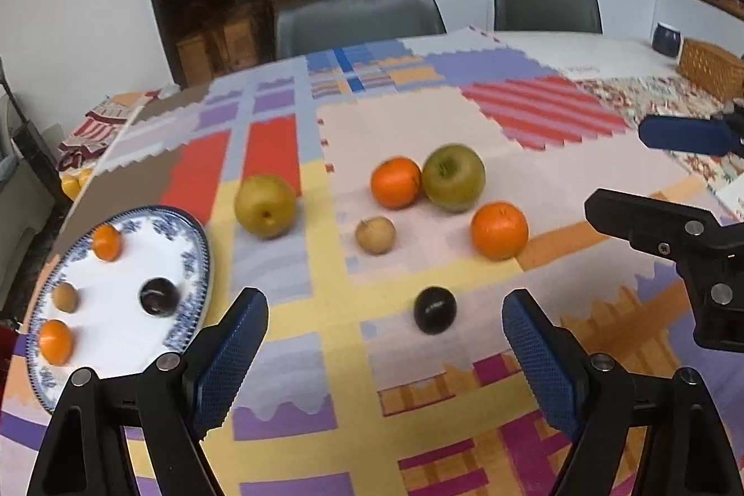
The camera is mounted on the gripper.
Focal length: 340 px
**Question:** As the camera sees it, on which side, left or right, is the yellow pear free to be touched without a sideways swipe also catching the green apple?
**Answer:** Left.

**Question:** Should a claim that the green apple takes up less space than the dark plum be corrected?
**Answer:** Yes.

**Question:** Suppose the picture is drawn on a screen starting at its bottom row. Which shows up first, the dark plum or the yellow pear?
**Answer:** The dark plum.

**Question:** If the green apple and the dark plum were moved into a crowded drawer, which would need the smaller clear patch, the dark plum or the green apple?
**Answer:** The dark plum.

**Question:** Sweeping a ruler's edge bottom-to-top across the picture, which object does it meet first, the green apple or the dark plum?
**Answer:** The dark plum.

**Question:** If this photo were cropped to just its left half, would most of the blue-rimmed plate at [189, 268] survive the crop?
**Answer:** Yes.

